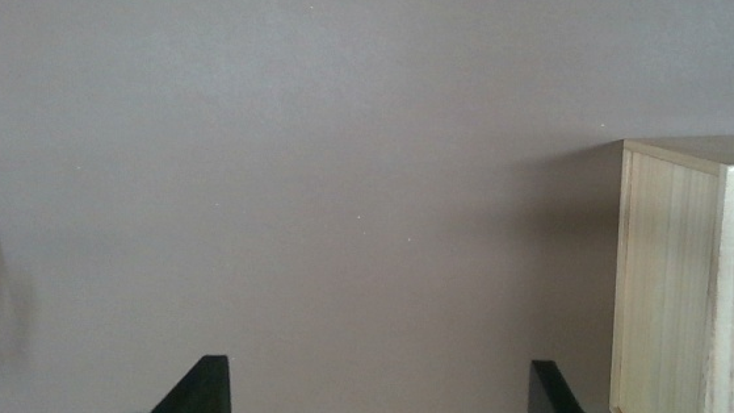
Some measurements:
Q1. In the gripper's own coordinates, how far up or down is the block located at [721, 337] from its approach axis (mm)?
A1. Go 70 millimeters down.

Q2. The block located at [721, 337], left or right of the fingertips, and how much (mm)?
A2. 257 millimeters to the right, roughly.

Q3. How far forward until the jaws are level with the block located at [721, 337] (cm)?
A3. 23.5 centimeters ahead.

